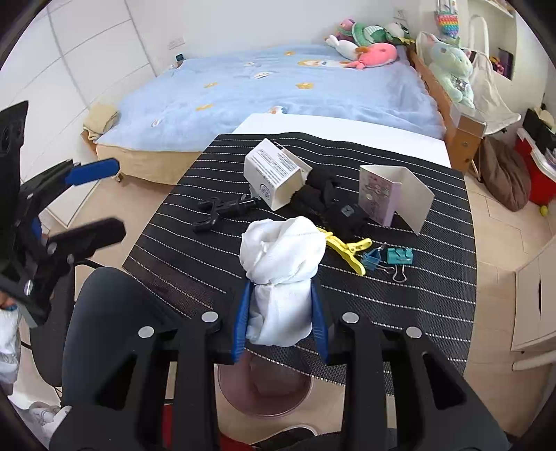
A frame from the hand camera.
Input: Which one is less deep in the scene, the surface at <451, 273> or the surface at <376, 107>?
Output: the surface at <451, 273>
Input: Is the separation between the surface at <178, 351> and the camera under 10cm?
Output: yep
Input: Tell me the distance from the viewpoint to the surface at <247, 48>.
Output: 123.0cm
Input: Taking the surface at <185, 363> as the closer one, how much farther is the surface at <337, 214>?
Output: 13.9cm
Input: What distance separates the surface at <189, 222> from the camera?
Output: 26.5cm
